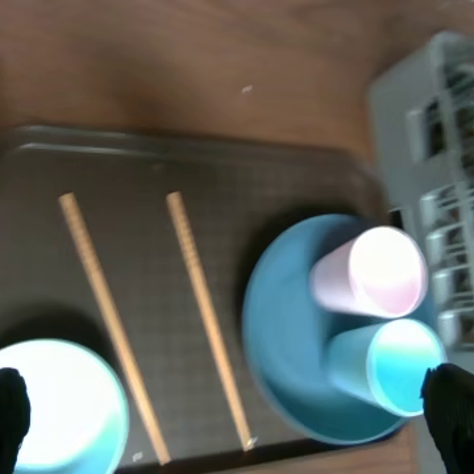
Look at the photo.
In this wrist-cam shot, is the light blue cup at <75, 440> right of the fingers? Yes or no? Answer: No
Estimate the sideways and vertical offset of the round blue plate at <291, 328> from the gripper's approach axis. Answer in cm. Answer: Right by 6.6 cm, then down by 18.7 cm
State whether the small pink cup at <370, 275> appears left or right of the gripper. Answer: Right
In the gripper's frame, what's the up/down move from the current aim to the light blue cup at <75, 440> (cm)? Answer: Down by 20.8 cm
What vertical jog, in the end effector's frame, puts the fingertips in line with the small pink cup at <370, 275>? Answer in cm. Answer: Down by 12.5 cm
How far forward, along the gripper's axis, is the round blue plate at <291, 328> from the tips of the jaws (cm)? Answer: 26.0 cm
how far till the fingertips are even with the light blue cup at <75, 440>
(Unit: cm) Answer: 15.1 cm
